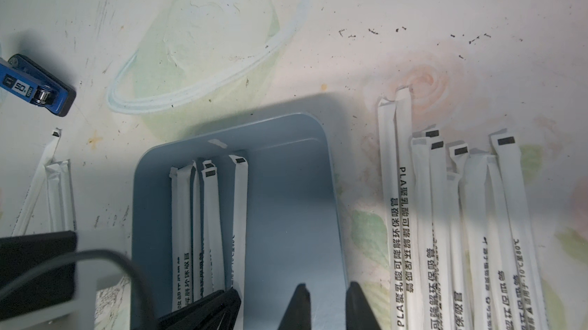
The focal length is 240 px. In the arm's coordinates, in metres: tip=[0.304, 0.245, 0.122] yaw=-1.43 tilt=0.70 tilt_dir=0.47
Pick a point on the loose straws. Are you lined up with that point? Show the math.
Loose straws: at (476, 224)
Spot straight below the gripper: (354, 246)
Offset right in the image: about 0.092 m
Offset up in the image: about 0.019 m
Image right, in the arm's axes = (cos(yaw), sin(yaw)) = (cos(-1.43), sin(-1.43)) = (0.140, -0.990)
Image up, in the arm's axes = (-sin(yaw), cos(yaw)) = (0.990, 0.140)
Move = offset right * image right + offset up * image up = 0.092 * (0.140, -0.990) + 0.019 * (0.990, 0.140) = (0.032, -0.088) m
Goal = tip + move = (0.304, 0.245) + (0.032, -0.088) = (0.336, 0.157) m
Length of the move = sqrt(0.032^2 + (-0.088)^2) = 0.094 m
Lined up (within 0.02 m)? 0.094 >= 0.02, so no
